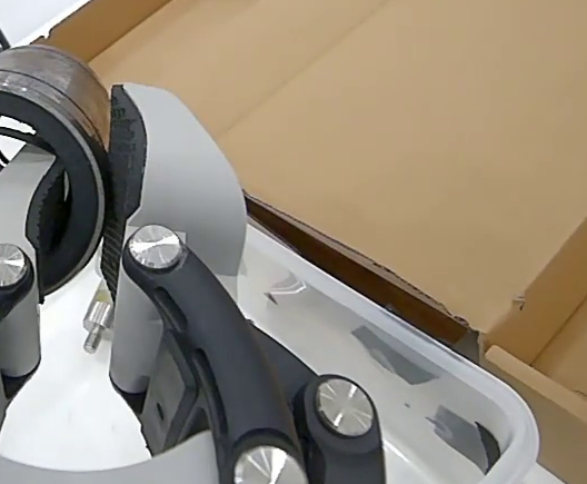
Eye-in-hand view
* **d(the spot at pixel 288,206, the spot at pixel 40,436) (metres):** 0.213
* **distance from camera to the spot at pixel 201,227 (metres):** 0.104
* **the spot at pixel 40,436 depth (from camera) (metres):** 0.339
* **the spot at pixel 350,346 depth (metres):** 0.298
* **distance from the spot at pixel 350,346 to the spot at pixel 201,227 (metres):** 0.206
